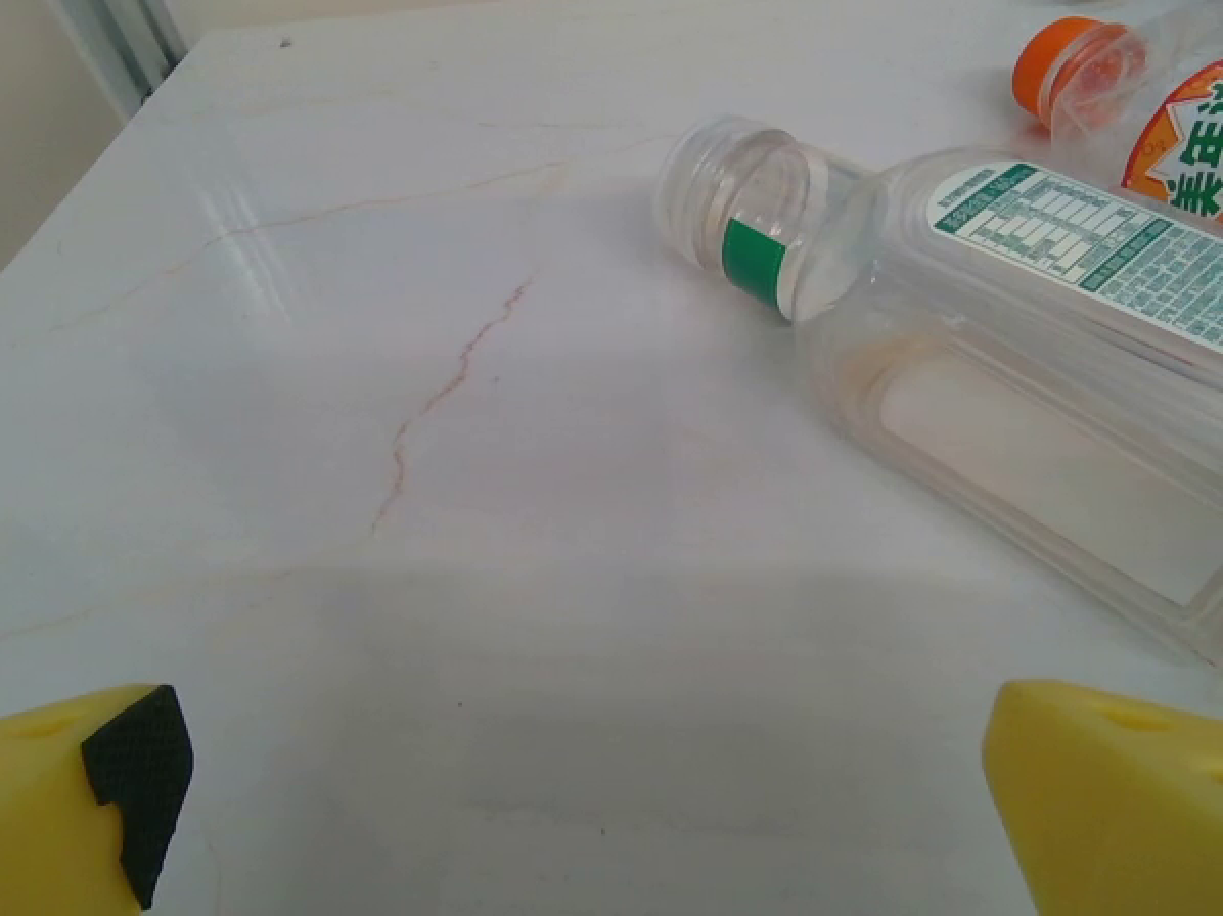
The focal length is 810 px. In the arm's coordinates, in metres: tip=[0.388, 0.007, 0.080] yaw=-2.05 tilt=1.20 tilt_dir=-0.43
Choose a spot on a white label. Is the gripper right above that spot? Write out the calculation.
White label: at (1152, 266)
Spot straight below the gripper: (626, 870)
Gap right in the image: about 0.100 m
Gap up in the image: about 0.077 m
Image right, in the arm's axes = (cos(yaw), sin(yaw)) = (cos(-2.05), sin(-2.05)) = (-0.461, -0.887)
Image up, in the arm's axes = (-sin(yaw), cos(yaw)) = (0.887, -0.461)
Move = gap right * image right + gap up * image up = 0.100 * (-0.461, -0.887) + 0.077 * (0.887, -0.461) = (0.022, -0.124) m
Target = tip + move = (0.388, 0.007) + (0.022, -0.124) = (0.410, -0.117) m
Length of the move = sqrt(0.022^2 + (-0.124)^2) = 0.126 m
Lined up (within 0.02 m)? 0.126 >= 0.02, so no
